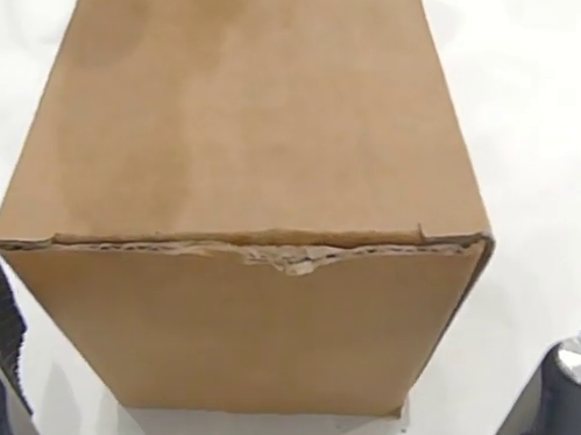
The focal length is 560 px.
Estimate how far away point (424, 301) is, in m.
0.095
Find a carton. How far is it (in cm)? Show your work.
Position in the image: (245, 138)
Edge pixels: (4, 200), (479, 187)
Size in the image = sqrt((479 - 4)^2 + (200 - 187)^2) = 475 px
Actual size ≈ 7.4 cm
Distance = focal length * actual size / size in the image = 560 * 7.4 / 475 = 8.7 cm
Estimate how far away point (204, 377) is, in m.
0.132
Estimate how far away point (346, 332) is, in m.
0.108
